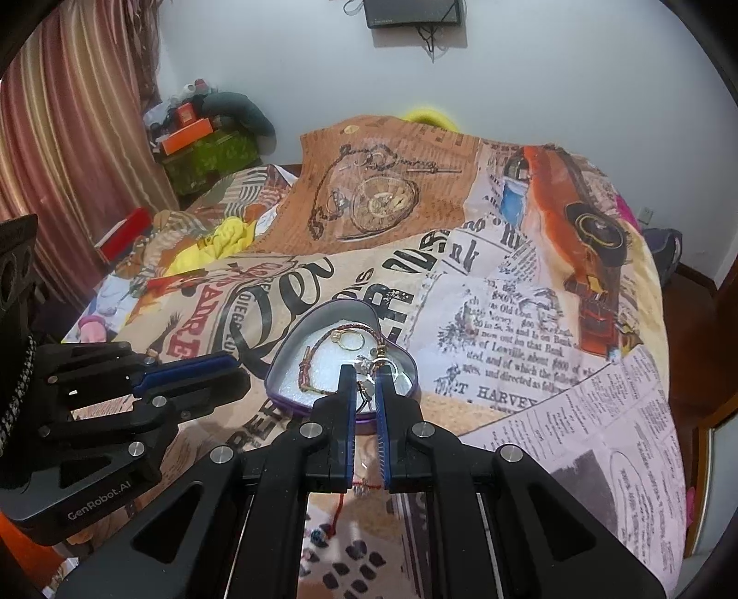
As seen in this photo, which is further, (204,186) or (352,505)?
(204,186)

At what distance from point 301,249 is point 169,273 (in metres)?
0.304

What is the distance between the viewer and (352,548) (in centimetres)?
12.2

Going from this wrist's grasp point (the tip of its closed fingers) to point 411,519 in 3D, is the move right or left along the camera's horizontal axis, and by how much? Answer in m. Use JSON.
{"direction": "right", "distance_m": 0.030}

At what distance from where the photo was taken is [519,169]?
51.7 cm

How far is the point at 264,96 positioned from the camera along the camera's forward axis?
48.96 inches

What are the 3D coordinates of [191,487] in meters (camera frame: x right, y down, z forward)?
(-0.042, 0.046, 0.051)

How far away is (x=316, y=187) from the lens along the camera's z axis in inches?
21.46

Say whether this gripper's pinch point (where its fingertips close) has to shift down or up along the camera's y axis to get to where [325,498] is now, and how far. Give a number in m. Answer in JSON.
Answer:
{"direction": "down", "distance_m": 0.086}

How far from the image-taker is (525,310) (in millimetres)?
223

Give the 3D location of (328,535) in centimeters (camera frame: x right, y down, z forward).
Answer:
(-1.9, 13.9, 12.9)

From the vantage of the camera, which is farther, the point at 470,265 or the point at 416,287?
the point at 470,265

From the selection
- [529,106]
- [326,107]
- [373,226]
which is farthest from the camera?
[326,107]

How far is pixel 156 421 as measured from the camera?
84 millimetres

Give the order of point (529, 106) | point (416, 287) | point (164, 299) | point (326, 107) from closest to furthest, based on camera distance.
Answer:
point (416, 287) < point (164, 299) < point (529, 106) < point (326, 107)

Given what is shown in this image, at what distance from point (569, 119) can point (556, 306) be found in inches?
48.23

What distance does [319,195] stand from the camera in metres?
0.532

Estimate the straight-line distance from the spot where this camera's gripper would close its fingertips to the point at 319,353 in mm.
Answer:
84

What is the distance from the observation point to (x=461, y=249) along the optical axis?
314 mm

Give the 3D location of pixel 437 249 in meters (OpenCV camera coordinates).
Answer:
(0.087, -0.062, 0.308)

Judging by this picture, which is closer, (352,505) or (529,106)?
(352,505)

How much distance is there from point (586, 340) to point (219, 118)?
5.547 ft

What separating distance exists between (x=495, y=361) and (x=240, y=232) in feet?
1.879

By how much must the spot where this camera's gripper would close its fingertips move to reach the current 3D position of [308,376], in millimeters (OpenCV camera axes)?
(-36, 13, 63)

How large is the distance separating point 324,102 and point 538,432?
5.153ft

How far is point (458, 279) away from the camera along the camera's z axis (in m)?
0.249

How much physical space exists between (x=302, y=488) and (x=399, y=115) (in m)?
1.451
